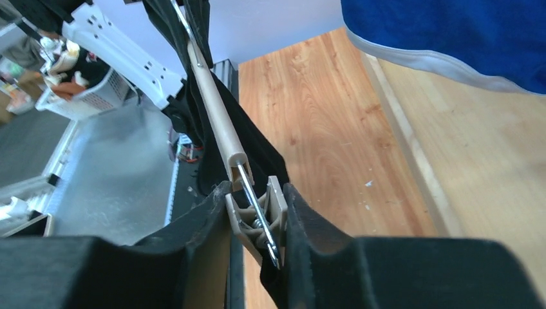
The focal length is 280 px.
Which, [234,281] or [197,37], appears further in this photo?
[234,281]

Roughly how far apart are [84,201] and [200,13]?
2.115 ft

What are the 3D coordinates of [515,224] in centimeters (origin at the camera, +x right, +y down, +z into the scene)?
(31.2, 9.2, 34.9)

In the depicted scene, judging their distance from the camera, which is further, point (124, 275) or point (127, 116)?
point (127, 116)

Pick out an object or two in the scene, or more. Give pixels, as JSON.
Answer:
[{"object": "black underwear", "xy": [257, 154]}]

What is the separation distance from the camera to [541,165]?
37.9 centimetres

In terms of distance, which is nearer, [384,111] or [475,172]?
[475,172]

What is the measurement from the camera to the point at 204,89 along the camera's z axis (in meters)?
0.178

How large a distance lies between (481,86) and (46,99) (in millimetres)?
1059

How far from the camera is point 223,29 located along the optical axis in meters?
0.749

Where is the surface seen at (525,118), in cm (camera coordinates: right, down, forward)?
(39.3, -5.3, 42.2)

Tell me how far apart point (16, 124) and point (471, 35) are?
4.435 meters

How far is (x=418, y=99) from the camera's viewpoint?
1.679 ft

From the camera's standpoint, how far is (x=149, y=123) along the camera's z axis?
0.776m

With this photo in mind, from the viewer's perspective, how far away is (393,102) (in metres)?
0.470

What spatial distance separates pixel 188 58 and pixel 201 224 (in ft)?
0.571

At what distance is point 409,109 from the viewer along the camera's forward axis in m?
0.504

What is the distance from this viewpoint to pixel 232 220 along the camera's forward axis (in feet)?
0.384
